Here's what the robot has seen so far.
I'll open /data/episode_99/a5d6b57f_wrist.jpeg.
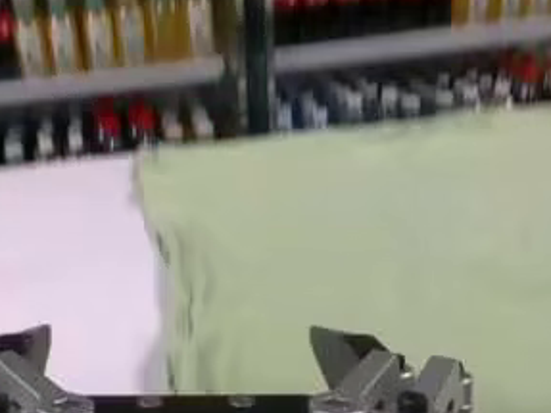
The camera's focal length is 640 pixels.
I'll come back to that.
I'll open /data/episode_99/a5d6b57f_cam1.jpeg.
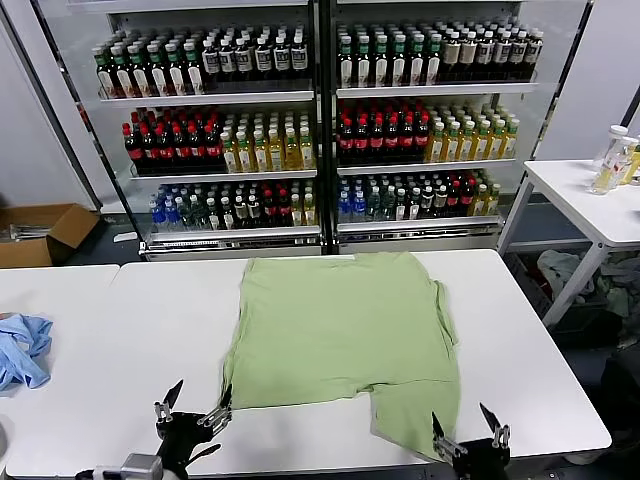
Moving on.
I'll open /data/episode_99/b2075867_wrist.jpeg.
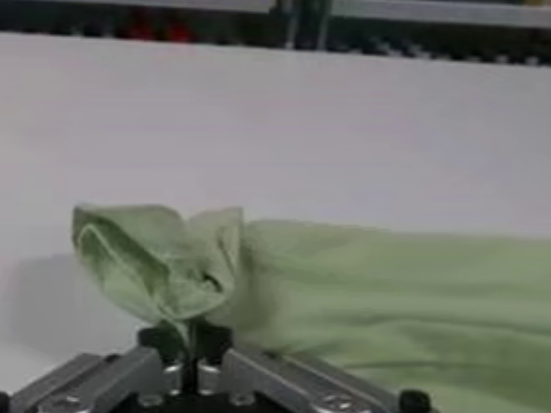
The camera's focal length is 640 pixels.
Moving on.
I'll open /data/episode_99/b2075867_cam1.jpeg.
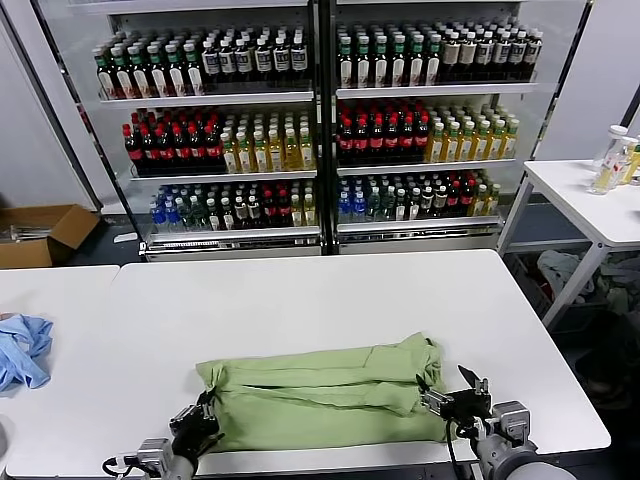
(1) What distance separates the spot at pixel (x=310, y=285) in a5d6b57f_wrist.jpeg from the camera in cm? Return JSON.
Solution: {"estimate_cm": 45.6}
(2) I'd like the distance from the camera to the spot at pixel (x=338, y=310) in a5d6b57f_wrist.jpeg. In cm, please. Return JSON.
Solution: {"estimate_cm": 43.1}
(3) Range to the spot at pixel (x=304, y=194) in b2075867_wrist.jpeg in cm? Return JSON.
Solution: {"estimate_cm": 37.9}
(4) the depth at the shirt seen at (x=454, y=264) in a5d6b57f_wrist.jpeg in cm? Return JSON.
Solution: {"estimate_cm": 48.7}
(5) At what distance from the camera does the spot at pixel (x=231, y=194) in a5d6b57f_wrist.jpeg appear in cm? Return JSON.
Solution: {"estimate_cm": 58.6}
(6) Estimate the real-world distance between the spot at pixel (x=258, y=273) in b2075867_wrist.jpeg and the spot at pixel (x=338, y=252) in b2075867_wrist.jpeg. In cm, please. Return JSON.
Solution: {"estimate_cm": 4.3}
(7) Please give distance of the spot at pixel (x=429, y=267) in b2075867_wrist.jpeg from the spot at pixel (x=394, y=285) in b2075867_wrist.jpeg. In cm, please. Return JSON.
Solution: {"estimate_cm": 2.7}
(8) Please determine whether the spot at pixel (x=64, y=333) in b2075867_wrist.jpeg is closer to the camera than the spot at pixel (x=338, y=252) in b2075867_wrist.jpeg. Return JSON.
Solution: {"estimate": true}
